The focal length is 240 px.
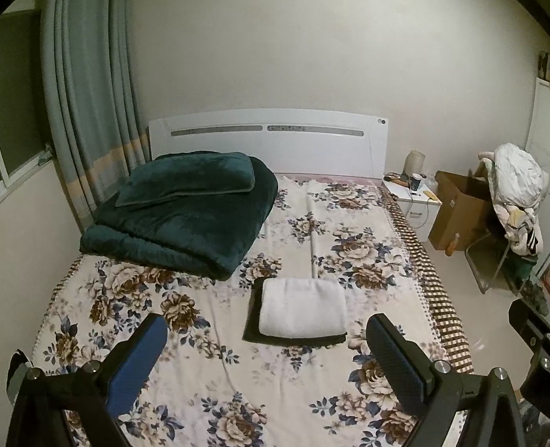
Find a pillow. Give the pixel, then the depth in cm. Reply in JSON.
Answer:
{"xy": [194, 177], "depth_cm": 105.2}

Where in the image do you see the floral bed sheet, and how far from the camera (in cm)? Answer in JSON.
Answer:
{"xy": [192, 371], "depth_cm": 57.4}

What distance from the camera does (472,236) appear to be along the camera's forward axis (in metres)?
1.59

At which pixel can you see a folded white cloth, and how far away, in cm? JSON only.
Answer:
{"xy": [302, 308], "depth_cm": 67.3}

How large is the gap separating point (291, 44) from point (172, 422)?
1932 millimetres

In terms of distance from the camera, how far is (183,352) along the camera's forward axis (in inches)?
24.43

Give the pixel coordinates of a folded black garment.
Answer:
[254,324]

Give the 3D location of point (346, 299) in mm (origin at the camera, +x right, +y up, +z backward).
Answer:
(258, -266, -806)

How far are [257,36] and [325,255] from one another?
4.662ft

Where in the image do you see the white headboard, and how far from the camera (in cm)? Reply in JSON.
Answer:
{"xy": [268, 138], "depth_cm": 160.4}

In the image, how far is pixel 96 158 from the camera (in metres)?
1.14

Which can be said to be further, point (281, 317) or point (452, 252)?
point (452, 252)

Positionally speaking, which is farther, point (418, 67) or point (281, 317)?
point (418, 67)

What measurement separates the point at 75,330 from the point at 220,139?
1454 millimetres

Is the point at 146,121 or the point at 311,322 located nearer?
the point at 311,322

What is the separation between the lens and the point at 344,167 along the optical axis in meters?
1.67

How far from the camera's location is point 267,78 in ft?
4.63

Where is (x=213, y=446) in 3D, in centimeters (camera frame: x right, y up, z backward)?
(-14.9, -55.1, -39.3)

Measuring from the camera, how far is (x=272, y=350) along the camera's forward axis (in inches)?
25.63

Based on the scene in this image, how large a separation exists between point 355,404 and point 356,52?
6.097 ft

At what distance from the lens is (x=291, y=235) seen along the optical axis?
110.9cm

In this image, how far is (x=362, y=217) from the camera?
124.3cm
